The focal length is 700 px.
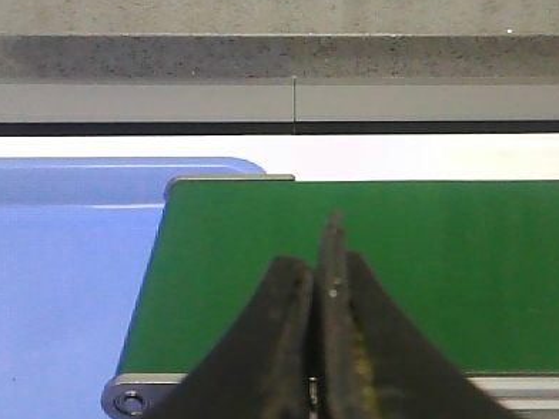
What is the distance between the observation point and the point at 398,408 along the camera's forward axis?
0.238 ft

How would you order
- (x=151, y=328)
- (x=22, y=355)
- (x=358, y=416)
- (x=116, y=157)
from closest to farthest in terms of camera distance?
(x=358, y=416) < (x=151, y=328) < (x=22, y=355) < (x=116, y=157)

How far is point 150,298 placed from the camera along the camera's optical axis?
13.95 inches

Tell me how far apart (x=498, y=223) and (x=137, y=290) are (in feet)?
0.740

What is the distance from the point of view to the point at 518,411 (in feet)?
1.072

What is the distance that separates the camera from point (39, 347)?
0.418 m

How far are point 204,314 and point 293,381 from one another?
0.875 feet

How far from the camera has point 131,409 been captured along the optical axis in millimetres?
318

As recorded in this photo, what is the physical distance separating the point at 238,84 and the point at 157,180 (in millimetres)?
123

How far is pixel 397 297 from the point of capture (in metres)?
0.351

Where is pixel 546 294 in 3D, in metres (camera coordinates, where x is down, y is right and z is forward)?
(0.042, 0.133, 0.348)

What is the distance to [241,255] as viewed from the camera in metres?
0.380

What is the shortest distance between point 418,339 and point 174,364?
24.6 centimetres

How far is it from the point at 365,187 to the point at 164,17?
0.877 ft

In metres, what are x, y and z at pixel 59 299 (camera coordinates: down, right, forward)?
(0.055, -0.135, 0.449)

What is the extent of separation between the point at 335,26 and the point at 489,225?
251mm

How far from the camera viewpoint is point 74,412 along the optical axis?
38.1cm

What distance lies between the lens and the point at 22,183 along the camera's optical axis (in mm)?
520

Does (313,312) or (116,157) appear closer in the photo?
(313,312)

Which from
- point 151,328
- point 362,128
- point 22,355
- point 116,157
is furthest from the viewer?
point 362,128

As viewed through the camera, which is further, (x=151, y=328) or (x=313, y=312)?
(x=151, y=328)

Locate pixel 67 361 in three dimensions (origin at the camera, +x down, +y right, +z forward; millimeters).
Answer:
(83, -117, 408)

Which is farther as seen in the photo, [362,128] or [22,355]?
[362,128]
